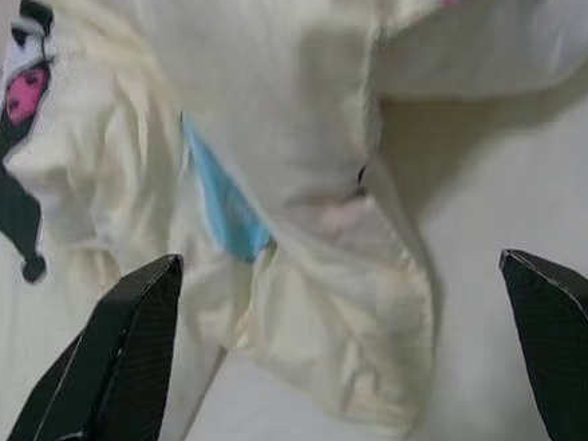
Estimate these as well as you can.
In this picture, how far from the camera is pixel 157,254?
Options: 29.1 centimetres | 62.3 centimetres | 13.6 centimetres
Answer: 29.1 centimetres
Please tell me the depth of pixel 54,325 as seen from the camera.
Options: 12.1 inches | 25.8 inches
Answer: 12.1 inches
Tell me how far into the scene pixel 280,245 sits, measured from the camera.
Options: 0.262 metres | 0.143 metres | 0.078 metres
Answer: 0.262 metres
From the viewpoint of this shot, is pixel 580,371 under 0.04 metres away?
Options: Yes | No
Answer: No
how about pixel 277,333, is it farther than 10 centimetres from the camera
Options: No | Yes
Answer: Yes
